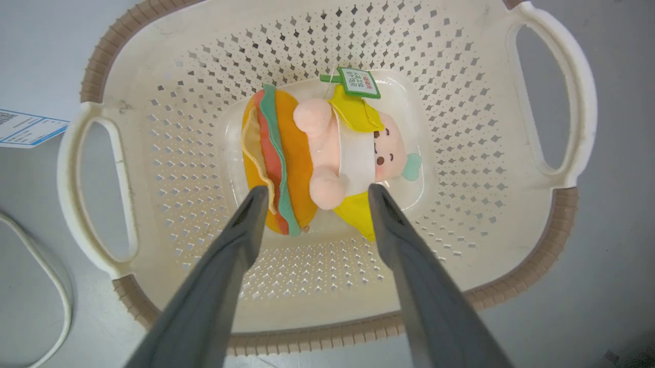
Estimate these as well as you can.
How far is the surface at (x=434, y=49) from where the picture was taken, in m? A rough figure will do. Close to 0.22 m.
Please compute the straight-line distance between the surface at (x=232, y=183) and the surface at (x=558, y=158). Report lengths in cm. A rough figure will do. I'd say 40 cm.
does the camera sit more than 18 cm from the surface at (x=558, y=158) Yes
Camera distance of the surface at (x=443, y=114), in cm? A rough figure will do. 24 cm or so.
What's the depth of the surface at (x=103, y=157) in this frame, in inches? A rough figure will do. About 12 in.
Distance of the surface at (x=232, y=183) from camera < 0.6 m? Yes
